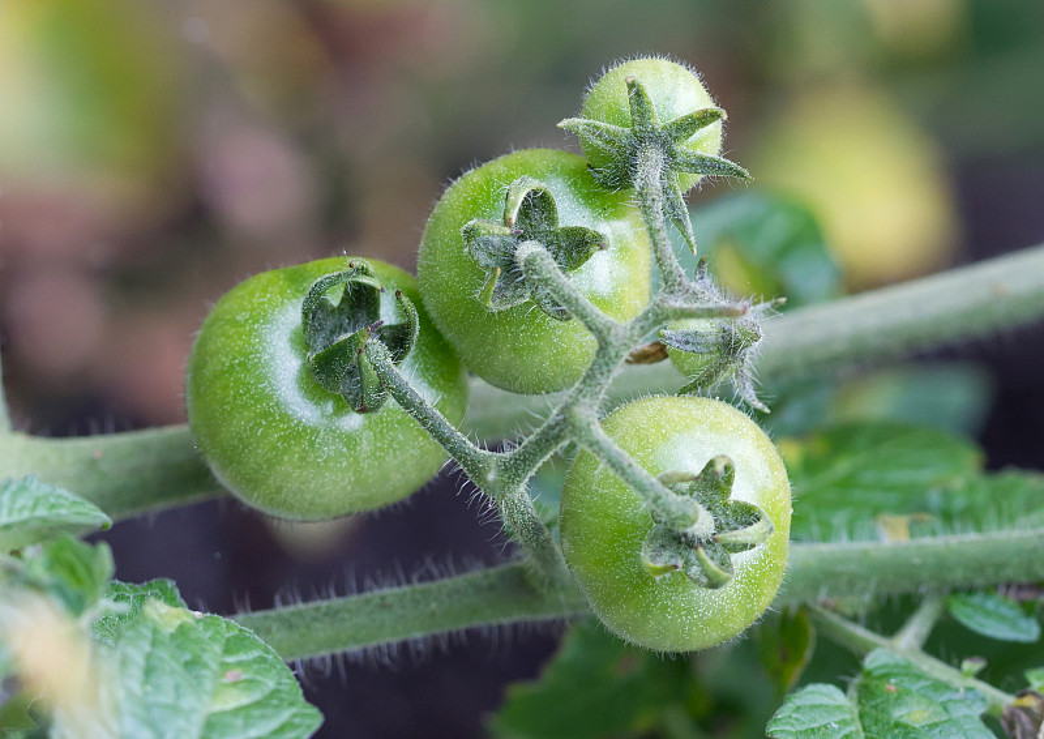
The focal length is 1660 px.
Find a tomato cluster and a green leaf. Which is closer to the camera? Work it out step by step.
Tomato cluster: pixel (516, 341), depth ≈ 16.8 cm
Green leaf: pixel (872, 477), depth ≈ 24.3 cm
Comparison: 16.8 < 24.3
Answer: tomato cluster
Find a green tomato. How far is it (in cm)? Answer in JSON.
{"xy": [303, 417], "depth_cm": 17.1}
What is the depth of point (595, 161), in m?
0.167
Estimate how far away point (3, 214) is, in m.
0.310
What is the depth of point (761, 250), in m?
0.267
